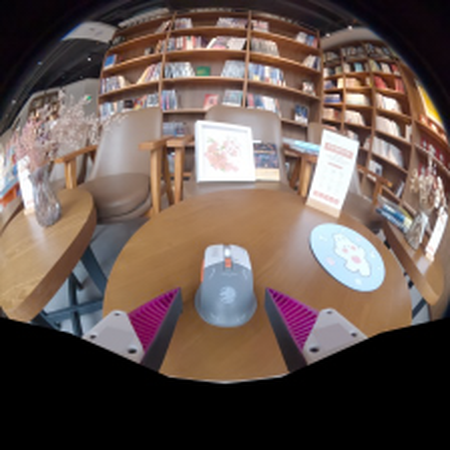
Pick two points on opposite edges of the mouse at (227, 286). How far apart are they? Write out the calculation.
Real span ~ 5.8 cm
Edge pixels: (199, 286), (252, 286)
Apparent span = 252 - 199 = 53 px
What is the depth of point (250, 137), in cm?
79.6
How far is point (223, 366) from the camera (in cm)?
13.2
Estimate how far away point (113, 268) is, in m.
0.220
